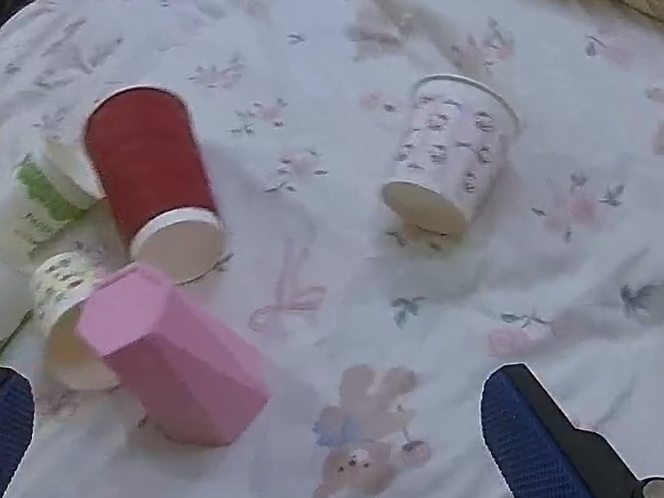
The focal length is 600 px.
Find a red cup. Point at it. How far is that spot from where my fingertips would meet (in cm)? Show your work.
Where the fingertips would meet: pixel (262, 372), depth: about 12.9 cm
Red cup: pixel (143, 151), depth: about 38.7 cm
Forward = object depth - fingertip depth = 38.7 - 12.9 = 25.8 cm
Right of the fingertips: about -7.6 cm
Down from the fingertips: about -7.3 cm
Total distance = sqrt(forward^2 + right^2 + down^2) = sqrt(25.8^2 + (-7.6)^2 + (-7.3)^2) = 27.9 cm
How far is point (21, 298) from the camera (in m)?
0.390
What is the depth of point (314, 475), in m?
0.267
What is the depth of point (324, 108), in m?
0.450
